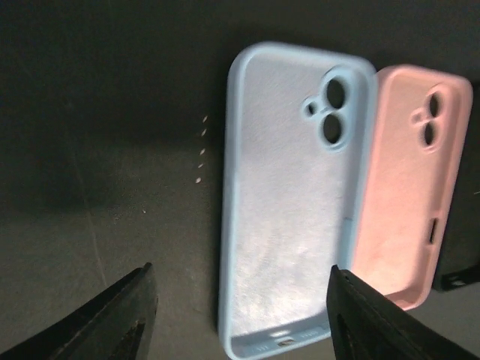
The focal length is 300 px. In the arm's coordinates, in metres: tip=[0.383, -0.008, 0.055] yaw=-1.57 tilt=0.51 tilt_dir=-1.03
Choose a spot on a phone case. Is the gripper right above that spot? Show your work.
Phone case: pixel (295, 175)
Where the gripper would land: (201, 237)
Offset right in the image ~ 0.048 m
Offset up in the image ~ 0.026 m
Image right, in the arm's axes = (cos(yaw), sin(yaw)) = (cos(-1.57), sin(-1.57)) = (0.001, -1.000)
Image up, in the arm's axes = (-sin(yaw), cos(yaw)) = (1.000, 0.001)
Move = offset right * image right + offset up * image up = 0.048 * (0.001, -1.000) + 0.026 * (1.000, 0.001) = (0.026, -0.048) m
Goal = tip + move = (0.383, -0.008) + (0.026, -0.048) = (0.409, -0.056) m
Distance to move = sqrt(0.026**2 + (-0.048)**2) = 0.055 m
Lined up (within 0.02 m)? 0.055 >= 0.02, so no
